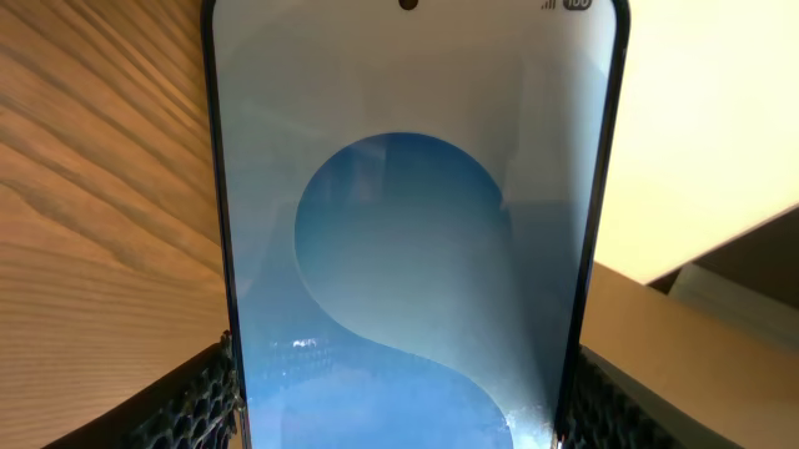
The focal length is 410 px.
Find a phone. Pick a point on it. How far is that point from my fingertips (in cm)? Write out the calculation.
Where the fingertips would meet: at (398, 368), depth ≈ 9.5 cm
Phone: at (412, 114), depth ≈ 7.3 cm
Ahead = object depth − fingertip depth = 7.3 − 9.5 = -2.2 cm
Right of the fingertips ≈ 0.3 cm
Down from the fingertips ≈ -5.4 cm
Distance = √(ahead² + right² + down²) = √((-2.2)² + 0.3² + (-5.4)²) = 5.8 cm
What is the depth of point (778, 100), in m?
0.321
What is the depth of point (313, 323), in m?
0.086
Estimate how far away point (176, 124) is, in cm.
19.7
